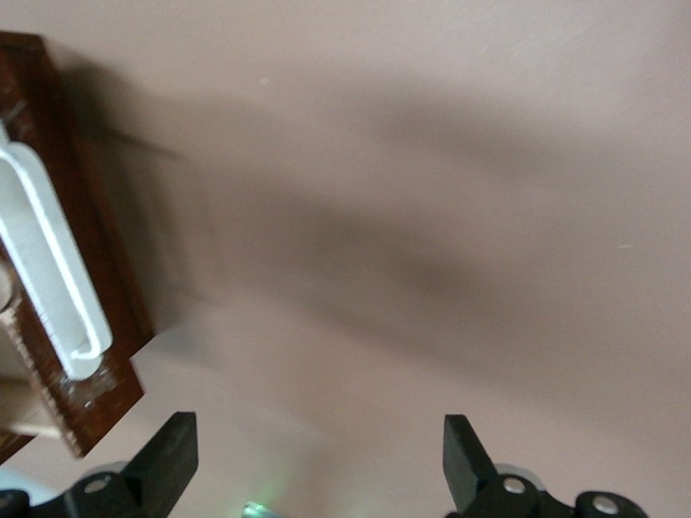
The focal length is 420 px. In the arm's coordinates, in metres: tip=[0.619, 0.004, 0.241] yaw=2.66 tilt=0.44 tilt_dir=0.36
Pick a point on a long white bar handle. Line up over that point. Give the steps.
Long white bar handle: pixel (54, 259)
Where the gripper would land: (415, 198)
Offset right in the image ≈ -0.258 m
Offset up in the image ≈ -0.024 m
Image right, in the arm's axes = (cos(yaw), sin(yaw)) = (cos(2.66), sin(2.66)) = (-0.886, 0.463)
Image up, in the arm's axes = (-sin(yaw), cos(yaw)) = (-0.463, -0.886)
Move = offset right · image right + offset up · image up = -0.258 · (-0.886, 0.463) + (-0.024) · (-0.463, -0.886) = (0.240, -0.098) m
New position = tip + move = (0.619, 0.004) + (0.240, -0.098) = (0.859, -0.094) m
Length of the move = √(0.240² + (-0.098)²) = 0.259 m
Lined up before moving (within 0.02 m)? 0.259 ≥ 0.02, so no
